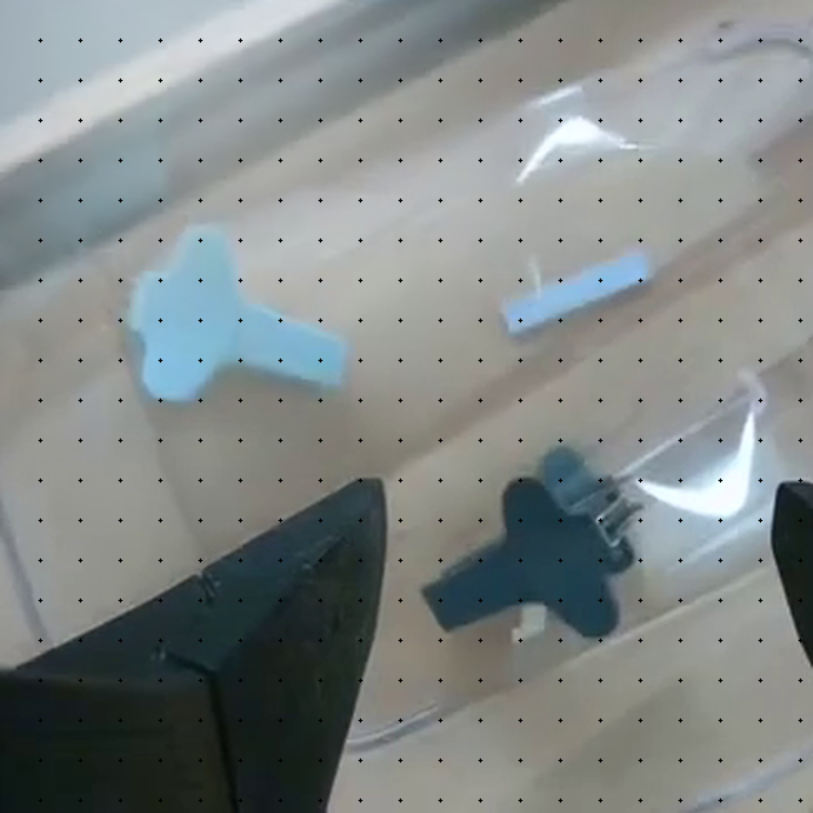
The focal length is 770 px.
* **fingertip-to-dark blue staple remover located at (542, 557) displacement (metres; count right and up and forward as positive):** [-0.004, -0.034, +0.047]
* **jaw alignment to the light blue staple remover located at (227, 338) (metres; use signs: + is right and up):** [-0.074, +0.010]
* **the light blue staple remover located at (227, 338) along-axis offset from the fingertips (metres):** 0.067
